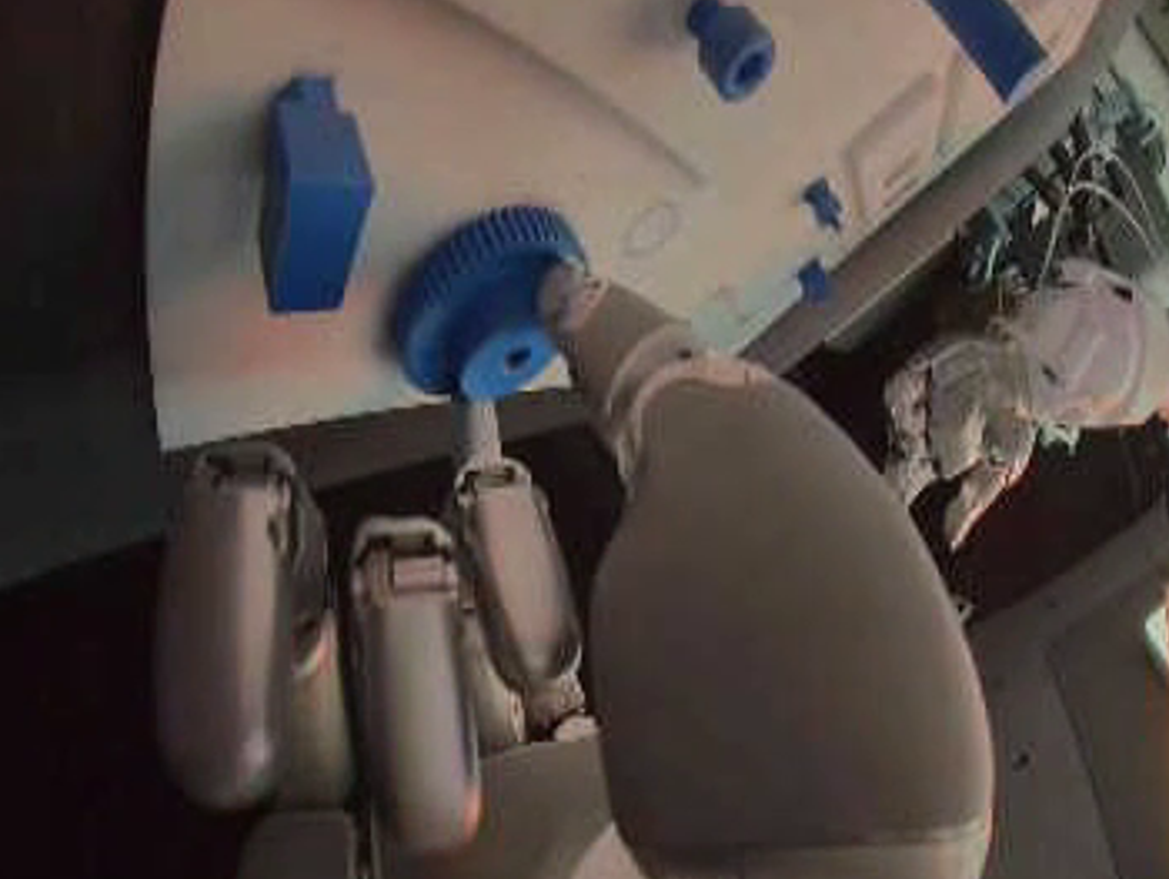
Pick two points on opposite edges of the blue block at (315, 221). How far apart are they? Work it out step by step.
True span: about 3.1 cm
Opposite edges: (312, 313), (320, 76)
Span in the image = sqrt((320 - 312)^2 + (313 - 76)^2) = 237 px
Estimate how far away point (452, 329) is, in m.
0.112
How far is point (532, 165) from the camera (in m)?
0.096
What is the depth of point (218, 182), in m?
0.056
